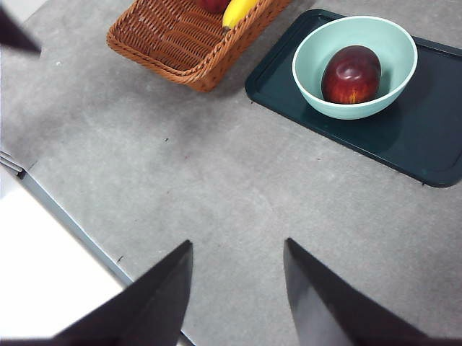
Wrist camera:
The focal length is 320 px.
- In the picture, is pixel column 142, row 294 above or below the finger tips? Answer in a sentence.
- Pixel column 142, row 294 appears below the finger tips in the picture.
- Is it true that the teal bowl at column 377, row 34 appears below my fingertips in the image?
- No.
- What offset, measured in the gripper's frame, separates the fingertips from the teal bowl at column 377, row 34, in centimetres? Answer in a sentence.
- Go 15.2 centimeters to the right, 8.3 centimeters up and 27.8 centimeters forward.
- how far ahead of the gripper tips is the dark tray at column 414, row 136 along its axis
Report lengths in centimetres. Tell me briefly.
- 22.2 centimeters ahead.
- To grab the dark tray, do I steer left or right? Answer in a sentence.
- It's right for the dark tray.
